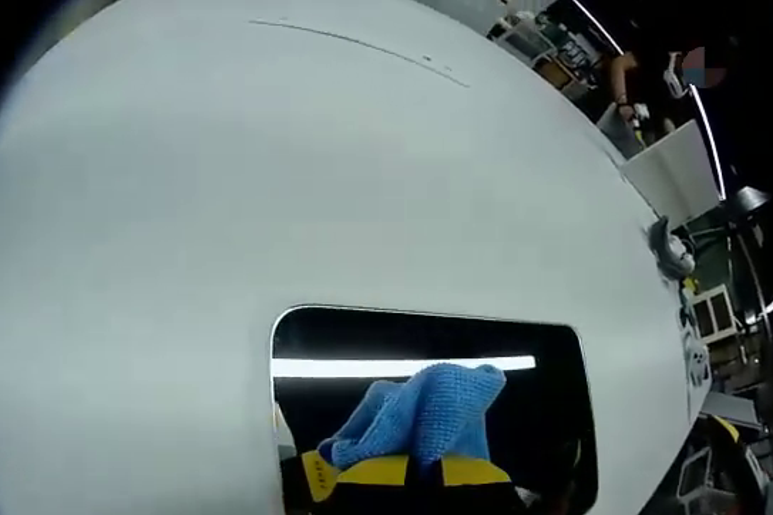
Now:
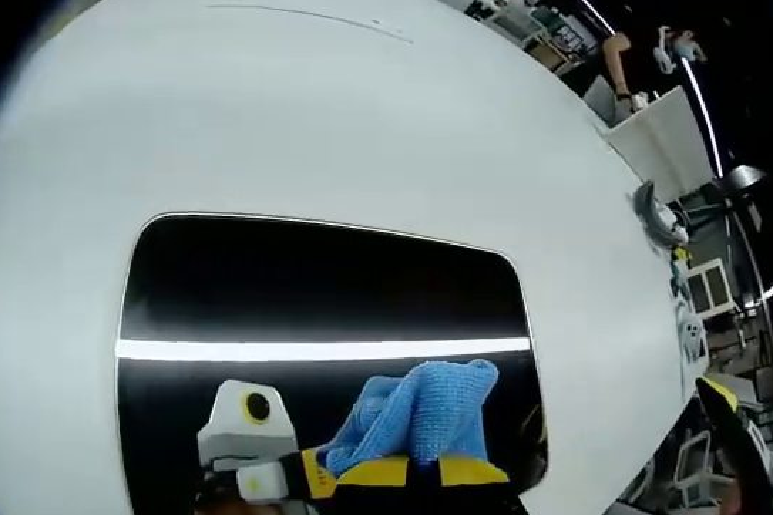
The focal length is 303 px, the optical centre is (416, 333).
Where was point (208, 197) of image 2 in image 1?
[338, 274]
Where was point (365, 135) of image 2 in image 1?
[459, 206]
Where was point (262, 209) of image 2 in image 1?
[396, 293]
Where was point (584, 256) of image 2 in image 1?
[617, 308]
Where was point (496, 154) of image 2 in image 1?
[551, 216]
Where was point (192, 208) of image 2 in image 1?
[324, 286]
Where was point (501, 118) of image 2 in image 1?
[547, 171]
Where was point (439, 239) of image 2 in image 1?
[528, 316]
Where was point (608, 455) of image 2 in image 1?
[633, 479]
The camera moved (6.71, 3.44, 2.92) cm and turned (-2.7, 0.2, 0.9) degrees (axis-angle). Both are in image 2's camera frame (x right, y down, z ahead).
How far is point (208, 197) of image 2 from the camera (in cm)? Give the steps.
In image 1: (338, 274)
Lens distortion: too large to triangulate
Depth by eye ~ 11.7 cm
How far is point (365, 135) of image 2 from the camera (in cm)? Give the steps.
In image 1: (459, 206)
Lens distortion: too large to triangulate
Depth by eye ~ 18.0 cm
